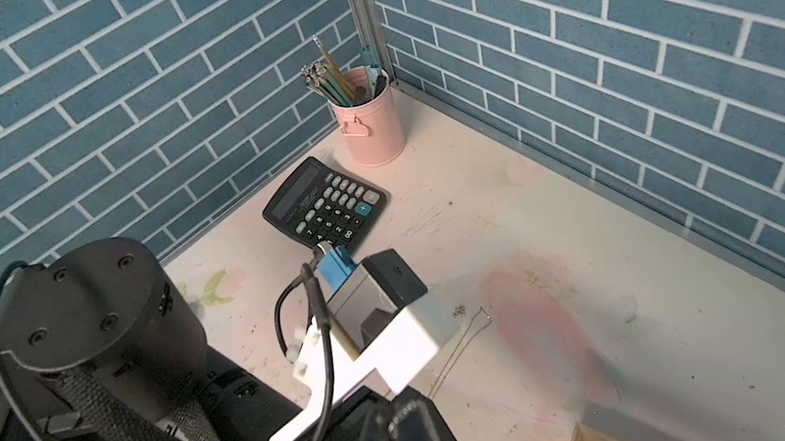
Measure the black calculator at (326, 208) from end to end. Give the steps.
Physical size ≈ 14.8 cm
Endpoints: (280, 186), (367, 229)
Size in the image = √((367 - 280)² + (229 - 186)²) = 97 px
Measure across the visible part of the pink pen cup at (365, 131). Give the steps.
Physical size ≈ 8.4 cm
Endpoints: (346, 139), (398, 118)
Size in the image = √((398 - 346)² + (139 - 118)²) = 56 px
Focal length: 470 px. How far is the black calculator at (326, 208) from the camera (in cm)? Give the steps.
Depth = focal length × physical size / size in the image = 470 × 14.8 / 97 = 71.7 cm
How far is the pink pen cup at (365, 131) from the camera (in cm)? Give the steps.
Depth = focal length × physical size / size in the image = 470 × 8.4 / 56 = 70.5 cm
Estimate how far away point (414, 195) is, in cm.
68.9
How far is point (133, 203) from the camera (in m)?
0.719
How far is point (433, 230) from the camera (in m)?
0.642
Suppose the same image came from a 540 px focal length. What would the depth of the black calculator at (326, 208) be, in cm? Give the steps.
Depth = focal length × physical size / size in the image = 540 × 14.8 / 97 = 82.4 cm
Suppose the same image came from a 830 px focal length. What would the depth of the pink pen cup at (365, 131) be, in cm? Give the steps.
Depth = focal length × physical size / size in the image = 830 × 8.4 / 56 = 124.5 cm
